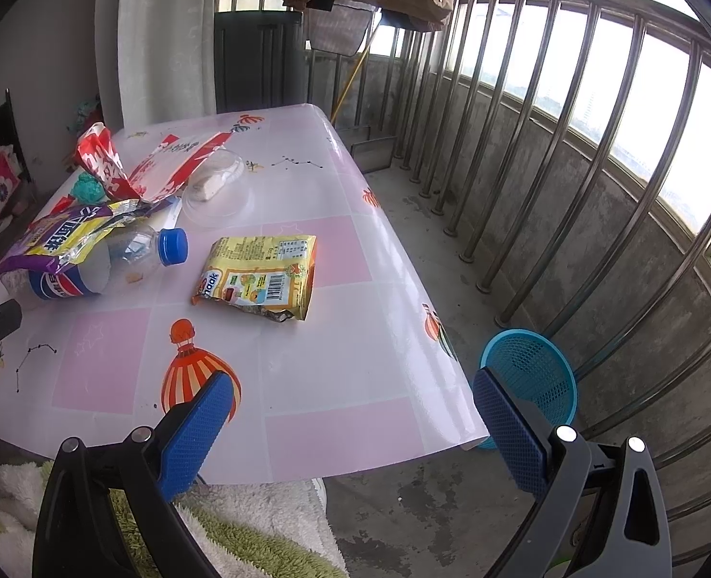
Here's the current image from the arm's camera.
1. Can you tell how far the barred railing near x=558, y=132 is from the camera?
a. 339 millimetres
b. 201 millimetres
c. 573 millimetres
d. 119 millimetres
c
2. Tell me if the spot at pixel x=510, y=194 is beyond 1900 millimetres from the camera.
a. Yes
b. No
b
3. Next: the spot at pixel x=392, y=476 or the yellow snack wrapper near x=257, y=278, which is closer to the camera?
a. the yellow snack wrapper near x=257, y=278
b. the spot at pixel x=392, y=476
a
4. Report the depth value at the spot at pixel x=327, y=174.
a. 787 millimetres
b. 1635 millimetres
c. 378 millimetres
c
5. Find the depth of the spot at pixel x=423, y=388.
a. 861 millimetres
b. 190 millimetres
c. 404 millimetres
b
